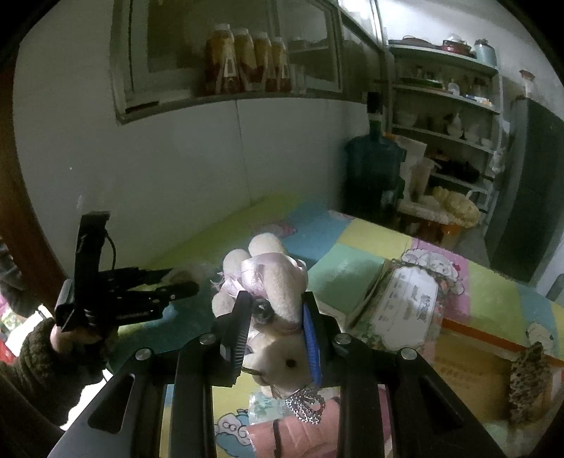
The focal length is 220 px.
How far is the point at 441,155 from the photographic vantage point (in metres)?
1.377

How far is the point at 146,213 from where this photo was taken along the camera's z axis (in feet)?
1.103

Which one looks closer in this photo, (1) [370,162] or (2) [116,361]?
(2) [116,361]

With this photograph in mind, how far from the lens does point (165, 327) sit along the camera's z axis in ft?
0.808

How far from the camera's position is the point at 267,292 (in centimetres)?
11.6

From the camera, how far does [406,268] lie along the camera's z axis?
0.718ft

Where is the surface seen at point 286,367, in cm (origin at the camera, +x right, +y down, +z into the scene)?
(0.4, 6.3, 9.5)

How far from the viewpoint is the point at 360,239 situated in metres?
0.371

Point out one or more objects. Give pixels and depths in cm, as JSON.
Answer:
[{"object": "flat printed pack", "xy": [405, 303], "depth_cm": 17.7}, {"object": "pink ribbon", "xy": [252, 274], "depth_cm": 12.3}]

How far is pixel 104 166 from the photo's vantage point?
0.247 metres

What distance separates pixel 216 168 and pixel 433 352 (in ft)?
1.544

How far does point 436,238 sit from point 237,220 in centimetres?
83.2

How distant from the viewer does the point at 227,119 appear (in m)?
0.405

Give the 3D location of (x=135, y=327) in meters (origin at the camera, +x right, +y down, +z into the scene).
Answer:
(-0.203, 0.124, 0.243)

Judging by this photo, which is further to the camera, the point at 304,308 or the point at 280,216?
the point at 280,216

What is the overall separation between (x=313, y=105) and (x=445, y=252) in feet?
1.970

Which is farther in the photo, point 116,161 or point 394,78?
point 394,78

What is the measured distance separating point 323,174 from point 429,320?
72.6 cm
